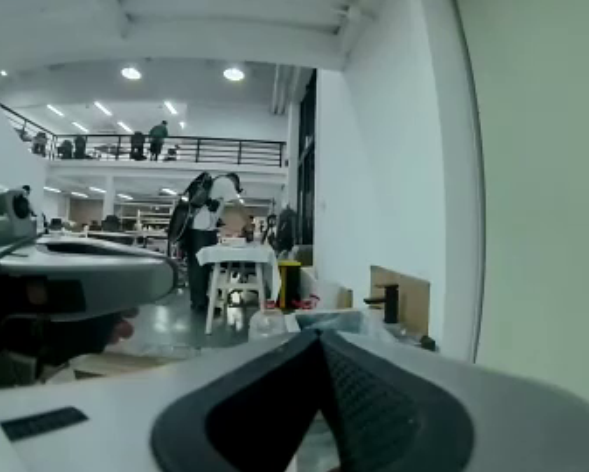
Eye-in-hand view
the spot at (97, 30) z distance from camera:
1579 mm
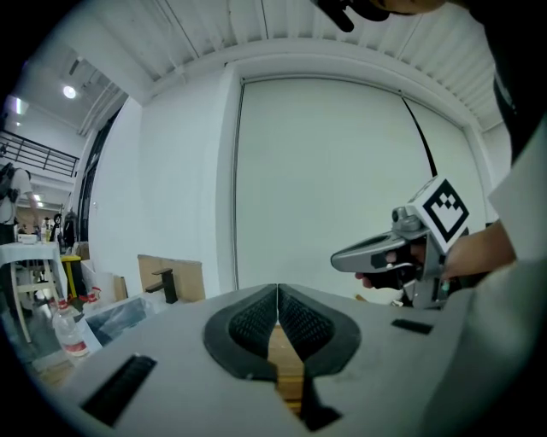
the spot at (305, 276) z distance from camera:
699 mm
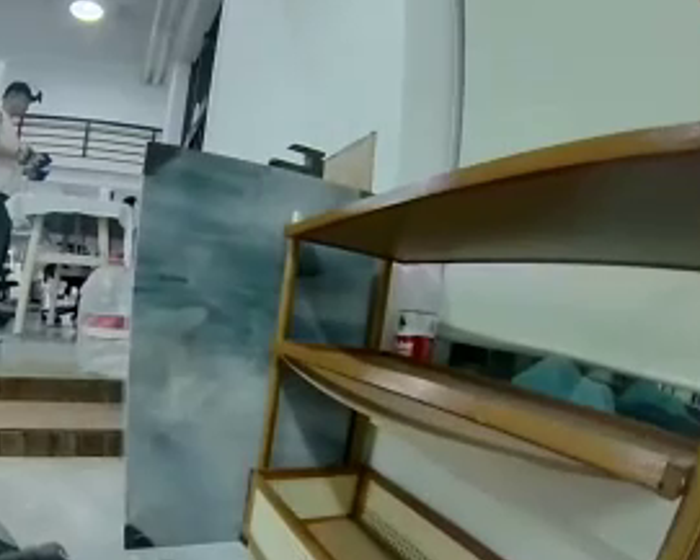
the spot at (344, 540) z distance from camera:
724 mm
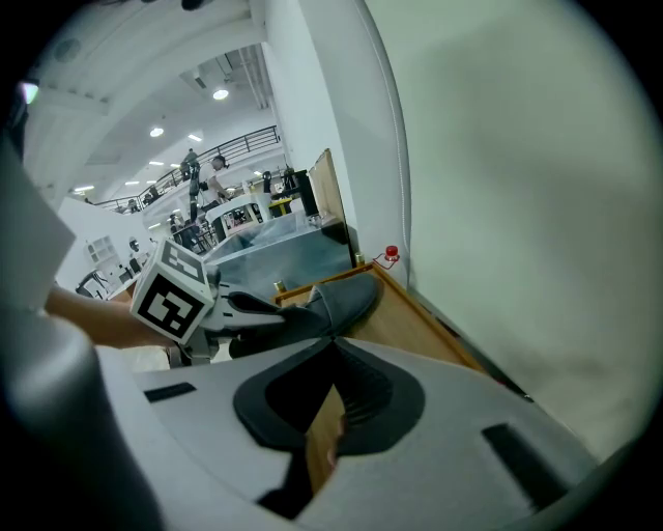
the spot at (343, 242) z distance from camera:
426 mm
